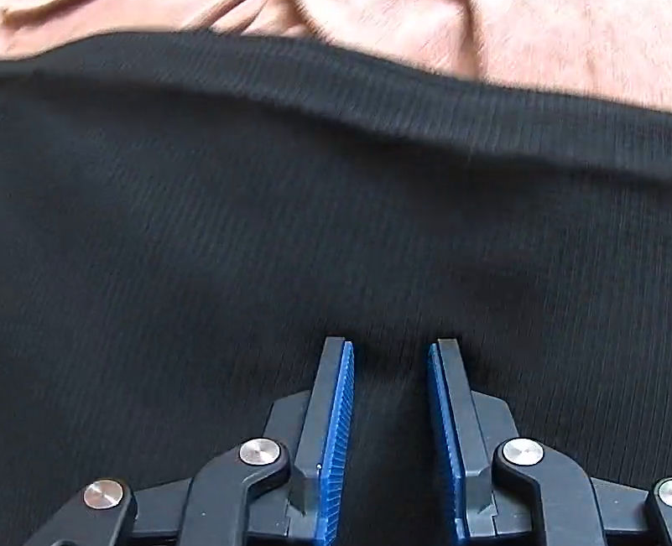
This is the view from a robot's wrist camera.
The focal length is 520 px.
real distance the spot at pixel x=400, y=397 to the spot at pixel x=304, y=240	47 millimeters
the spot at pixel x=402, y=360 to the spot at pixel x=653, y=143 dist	93 millimeters
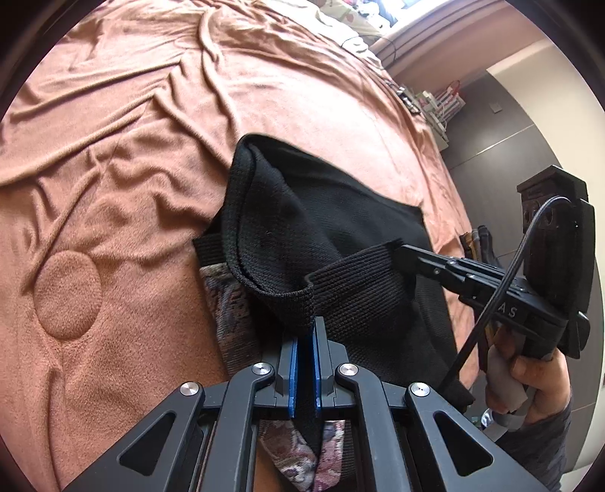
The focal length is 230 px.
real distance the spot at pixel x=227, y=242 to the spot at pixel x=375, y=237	150 millimeters
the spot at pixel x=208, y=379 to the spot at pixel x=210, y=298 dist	47 millimeters
